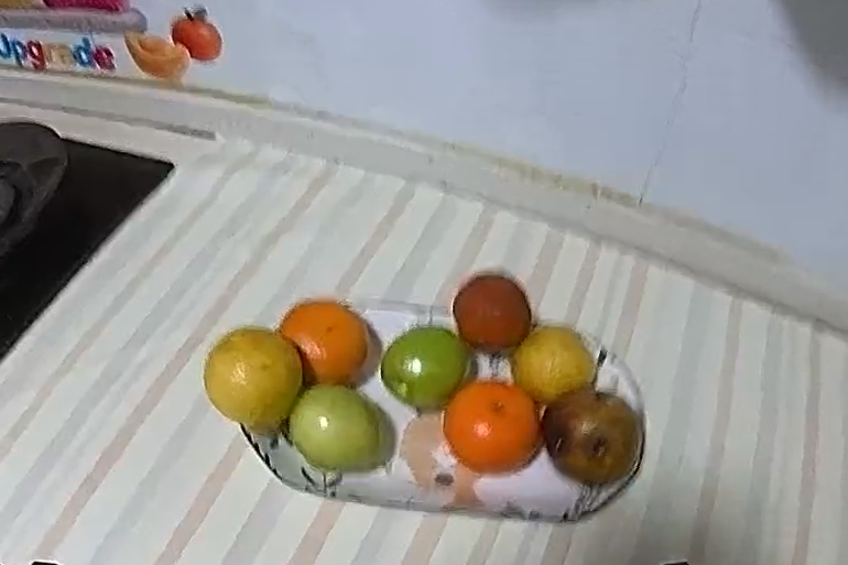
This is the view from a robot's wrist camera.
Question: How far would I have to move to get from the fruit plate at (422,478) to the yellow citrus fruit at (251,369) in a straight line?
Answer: ~13.3 centimetres

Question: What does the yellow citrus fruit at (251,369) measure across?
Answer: ~6.0 centimetres

